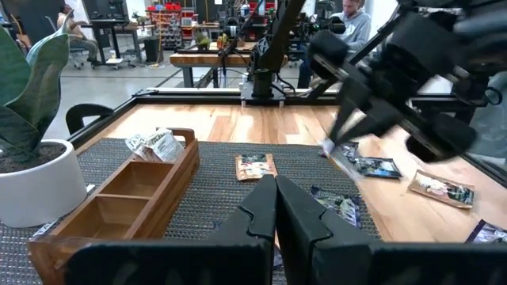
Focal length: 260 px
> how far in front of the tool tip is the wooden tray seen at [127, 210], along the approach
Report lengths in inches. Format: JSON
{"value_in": 6.5}
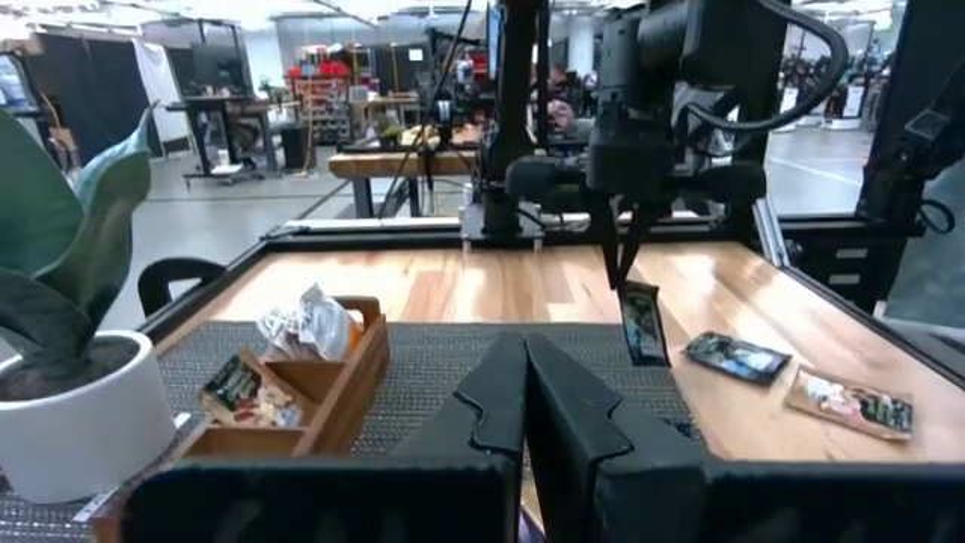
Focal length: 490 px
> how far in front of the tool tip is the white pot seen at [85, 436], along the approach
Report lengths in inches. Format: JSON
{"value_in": 6.1}
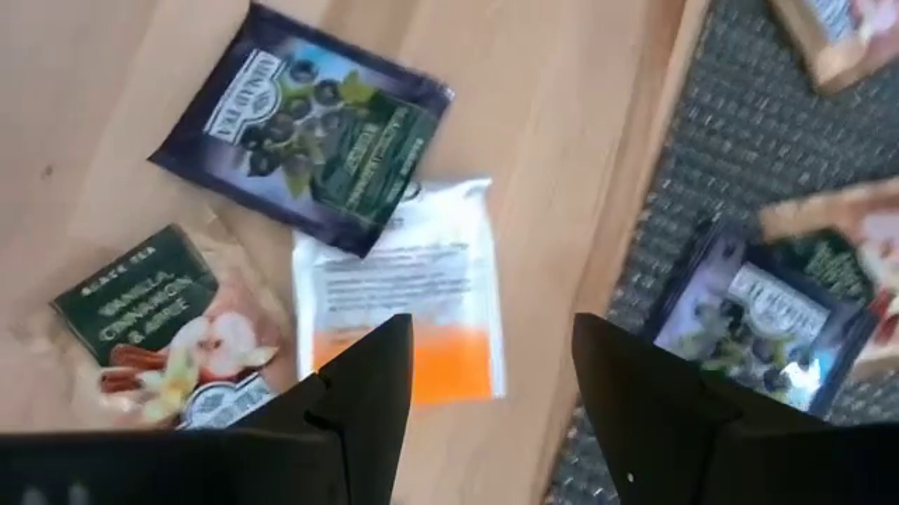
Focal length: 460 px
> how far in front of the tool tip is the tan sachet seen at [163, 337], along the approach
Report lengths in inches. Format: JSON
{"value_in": 1.0}
